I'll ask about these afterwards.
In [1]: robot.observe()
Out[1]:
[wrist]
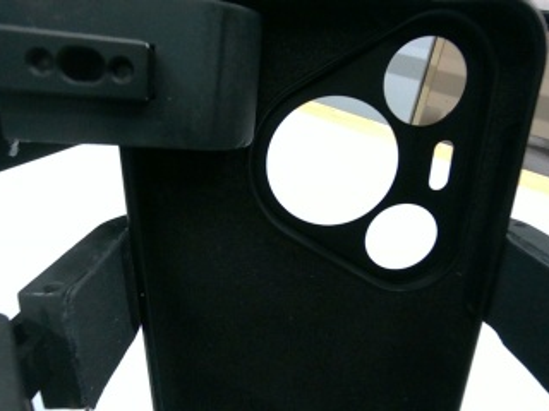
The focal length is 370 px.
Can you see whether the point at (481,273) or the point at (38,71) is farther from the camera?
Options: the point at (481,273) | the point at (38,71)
the point at (481,273)
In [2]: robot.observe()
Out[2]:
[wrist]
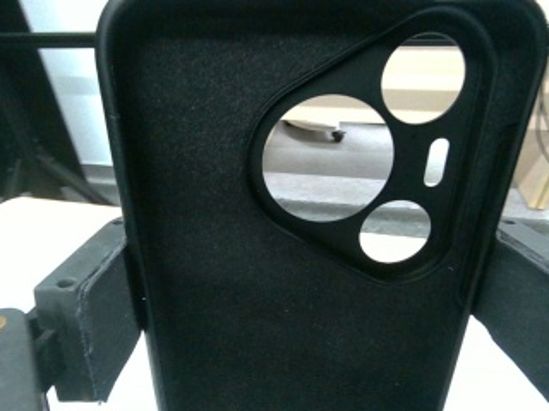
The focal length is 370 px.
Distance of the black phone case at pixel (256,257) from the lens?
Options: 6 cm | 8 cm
8 cm
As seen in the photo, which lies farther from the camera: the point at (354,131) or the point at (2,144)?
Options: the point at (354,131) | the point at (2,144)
the point at (354,131)
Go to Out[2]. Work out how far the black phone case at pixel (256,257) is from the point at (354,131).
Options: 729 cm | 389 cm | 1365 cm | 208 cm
208 cm
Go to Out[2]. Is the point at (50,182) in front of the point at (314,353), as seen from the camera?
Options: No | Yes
No
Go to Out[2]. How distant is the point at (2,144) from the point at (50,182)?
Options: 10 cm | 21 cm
21 cm
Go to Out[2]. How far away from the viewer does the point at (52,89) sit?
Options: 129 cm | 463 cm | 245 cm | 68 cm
129 cm
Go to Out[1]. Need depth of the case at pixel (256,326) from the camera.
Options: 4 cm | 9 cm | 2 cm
9 cm
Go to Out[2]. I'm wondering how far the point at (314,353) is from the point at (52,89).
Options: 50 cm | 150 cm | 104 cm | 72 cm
150 cm
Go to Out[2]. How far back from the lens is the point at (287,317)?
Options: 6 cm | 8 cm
8 cm
